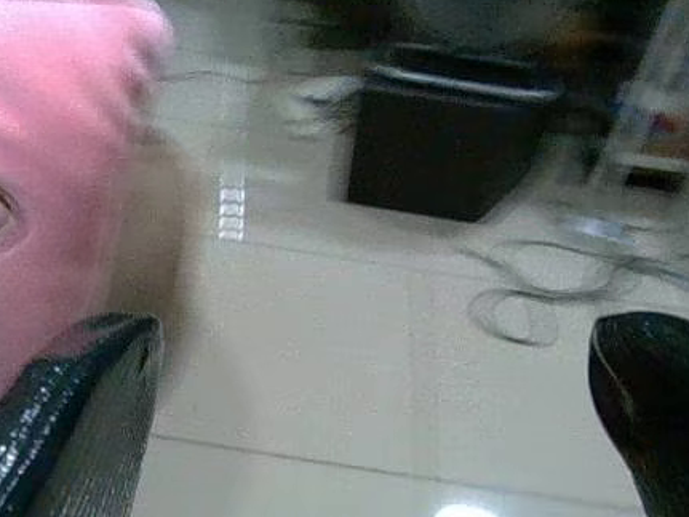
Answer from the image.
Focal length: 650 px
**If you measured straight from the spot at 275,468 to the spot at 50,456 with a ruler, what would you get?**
approximately 99.1 cm

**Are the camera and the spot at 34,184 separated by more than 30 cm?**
no

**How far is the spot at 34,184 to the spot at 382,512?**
approximately 86.6 cm

